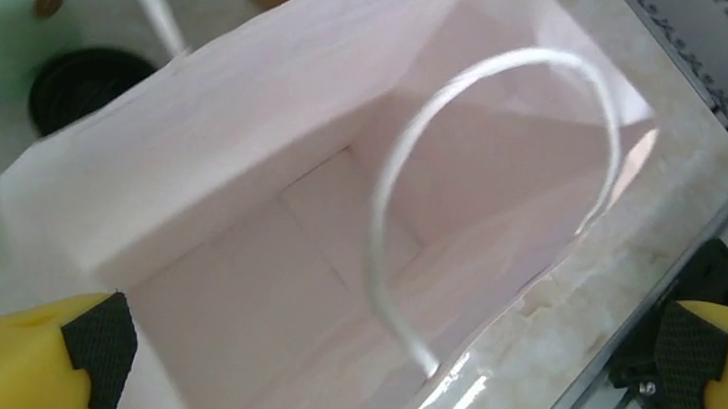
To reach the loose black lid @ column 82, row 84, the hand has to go left.
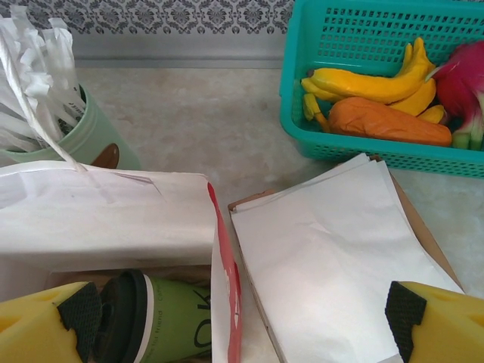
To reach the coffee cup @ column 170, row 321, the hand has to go left.
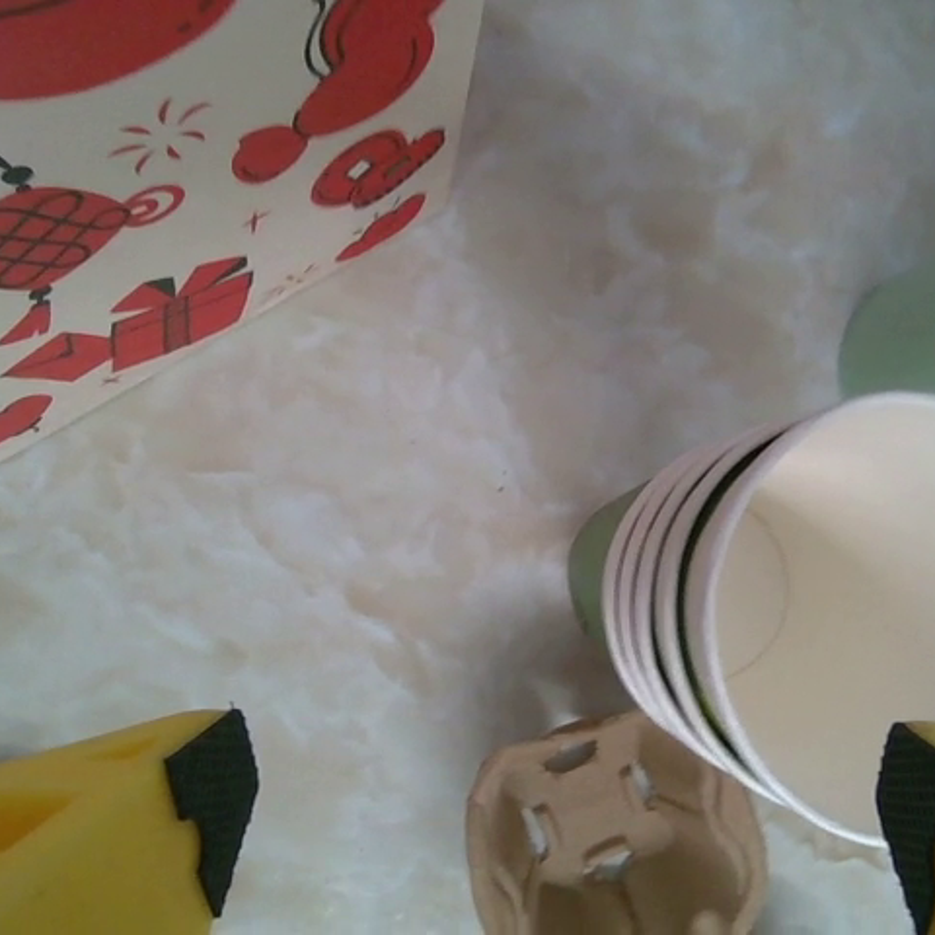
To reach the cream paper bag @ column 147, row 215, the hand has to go left.
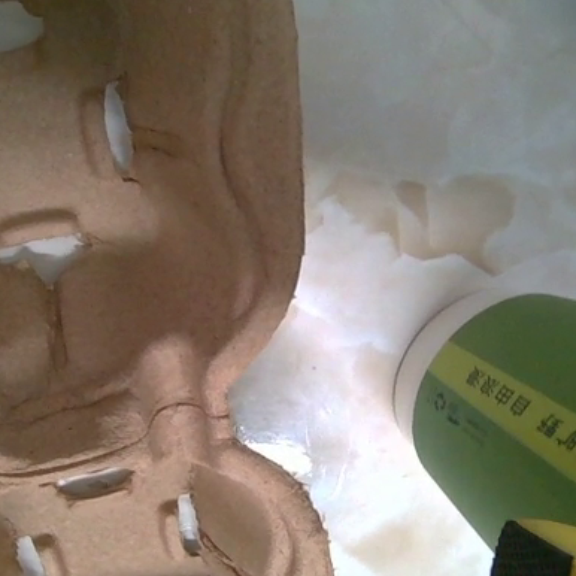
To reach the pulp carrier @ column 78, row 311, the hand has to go left.
